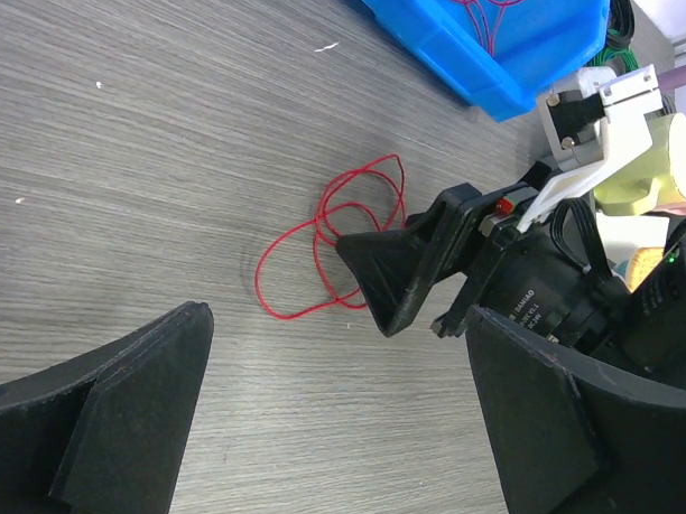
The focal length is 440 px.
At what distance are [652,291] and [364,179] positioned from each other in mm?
206

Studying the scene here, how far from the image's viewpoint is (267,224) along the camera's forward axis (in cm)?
28.3

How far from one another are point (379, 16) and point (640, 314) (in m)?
0.264

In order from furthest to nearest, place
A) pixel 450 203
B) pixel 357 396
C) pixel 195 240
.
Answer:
pixel 357 396 > pixel 195 240 > pixel 450 203

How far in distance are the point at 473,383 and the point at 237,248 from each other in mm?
244

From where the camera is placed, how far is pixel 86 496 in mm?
79

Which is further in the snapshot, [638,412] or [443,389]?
[443,389]

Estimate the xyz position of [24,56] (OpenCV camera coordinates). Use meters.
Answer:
(-0.155, -0.098, 0.215)

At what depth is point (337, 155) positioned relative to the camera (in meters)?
0.318

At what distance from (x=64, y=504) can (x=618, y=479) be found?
0.297 feet

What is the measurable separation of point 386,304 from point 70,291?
171 millimetres

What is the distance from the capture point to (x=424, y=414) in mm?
349

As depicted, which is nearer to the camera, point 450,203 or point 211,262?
point 450,203

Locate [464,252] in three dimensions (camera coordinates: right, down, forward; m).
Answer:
(0.063, -0.002, 0.228)

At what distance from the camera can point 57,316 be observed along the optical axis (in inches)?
8.45

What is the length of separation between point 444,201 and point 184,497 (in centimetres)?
21.2

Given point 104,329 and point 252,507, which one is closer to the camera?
point 104,329

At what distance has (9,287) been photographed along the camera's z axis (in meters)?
0.205

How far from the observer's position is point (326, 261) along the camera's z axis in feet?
1.006

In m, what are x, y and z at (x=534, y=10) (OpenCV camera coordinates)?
(0.173, -0.223, 0.395)

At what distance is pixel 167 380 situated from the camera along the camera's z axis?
0.113 meters

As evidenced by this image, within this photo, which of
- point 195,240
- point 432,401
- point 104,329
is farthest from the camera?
point 432,401

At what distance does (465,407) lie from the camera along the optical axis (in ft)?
1.237
